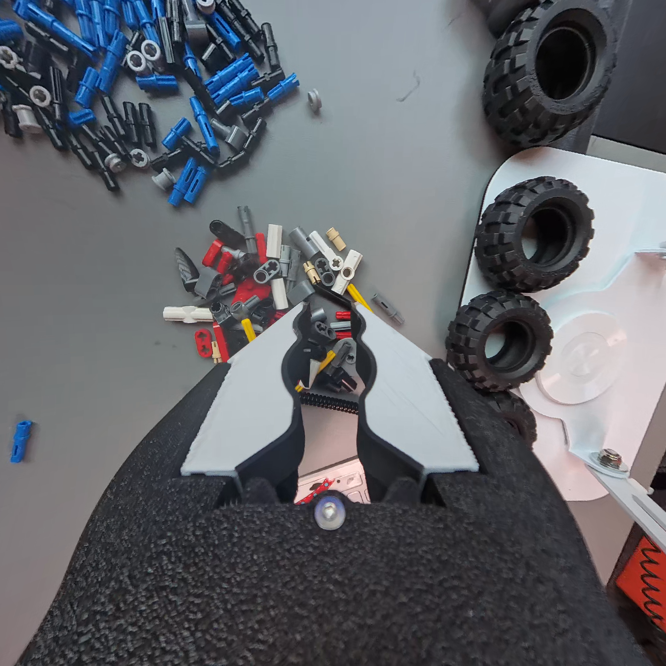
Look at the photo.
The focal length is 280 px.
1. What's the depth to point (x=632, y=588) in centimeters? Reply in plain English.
The depth is 125.1 cm.
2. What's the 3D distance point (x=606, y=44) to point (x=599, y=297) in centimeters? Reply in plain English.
Around 12.2 cm, point to point.
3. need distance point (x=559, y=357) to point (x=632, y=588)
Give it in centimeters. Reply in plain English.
About 197.0 cm apart.
